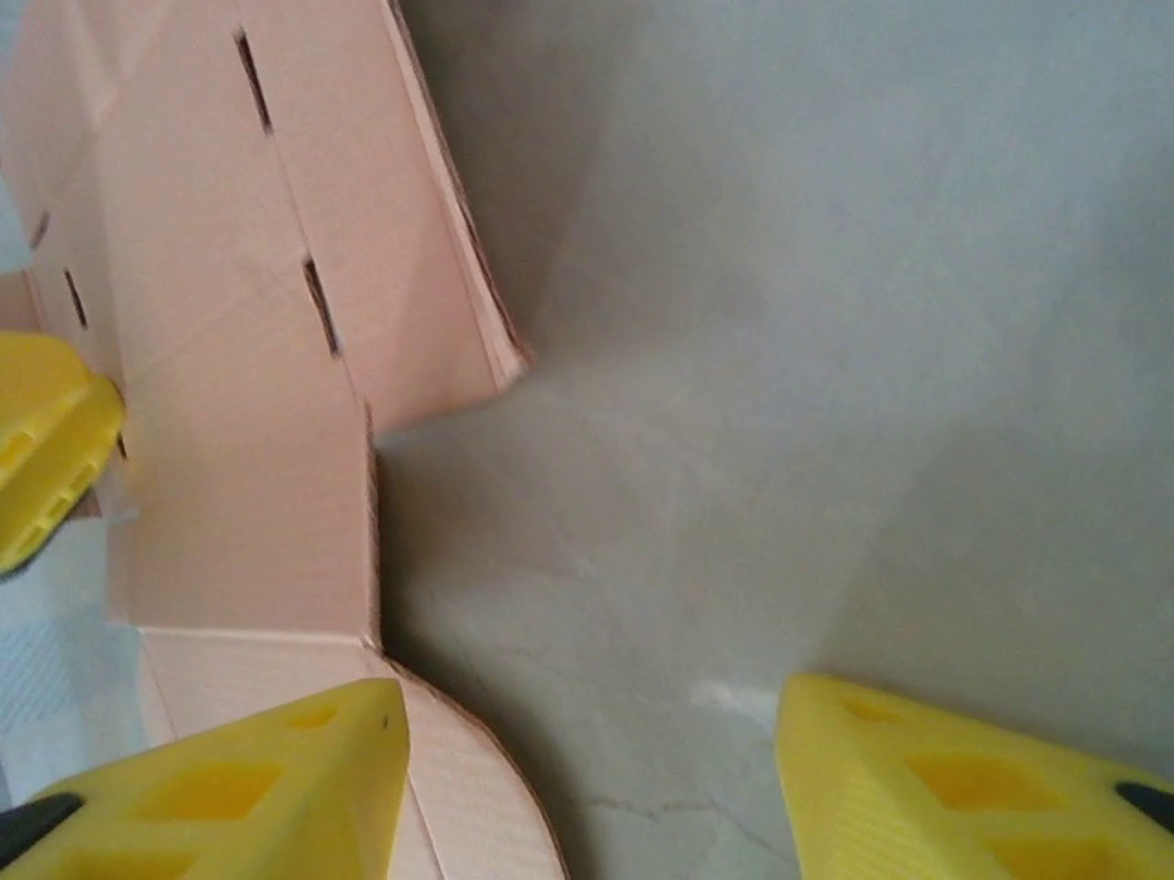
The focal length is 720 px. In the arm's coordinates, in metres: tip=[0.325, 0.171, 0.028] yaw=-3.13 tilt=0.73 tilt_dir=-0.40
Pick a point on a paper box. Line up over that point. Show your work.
Paper box: at (233, 184)
Where the gripper would land: (664, 663)
Error right in the image: about -0.112 m
Error up in the image: about 0.079 m
Image right, in the arm's axes = (cos(yaw), sin(yaw)) = (cos(-3.13), sin(-3.13)) = (-1.000, -0.012)
Image up, in the arm's axes = (-sin(yaw), cos(yaw)) = (0.012, -1.000)
Move = error right * image right + error up * image up = -0.112 * (-1.000, -0.012) + 0.079 * (0.012, -1.000) = (0.113, -0.078) m
Goal = tip + move = (0.325, 0.171) + (0.113, -0.078) = (0.438, 0.093) m
Length of the move = sqrt(0.113^2 + (-0.078)^2) = 0.137 m
Already lined up (within 0.02 m)? 0.137 >= 0.02, so no
